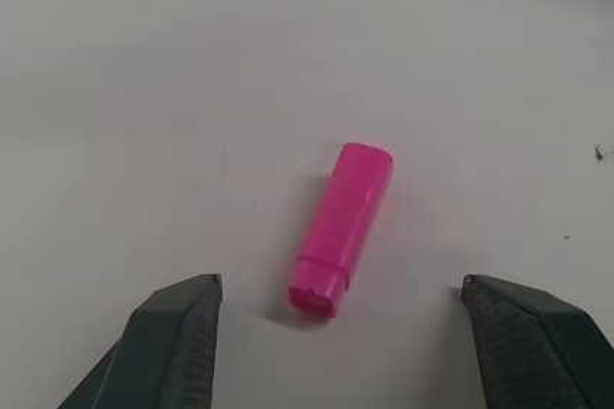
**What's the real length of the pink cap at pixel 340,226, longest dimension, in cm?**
3.4 cm

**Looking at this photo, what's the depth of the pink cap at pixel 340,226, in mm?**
98 mm

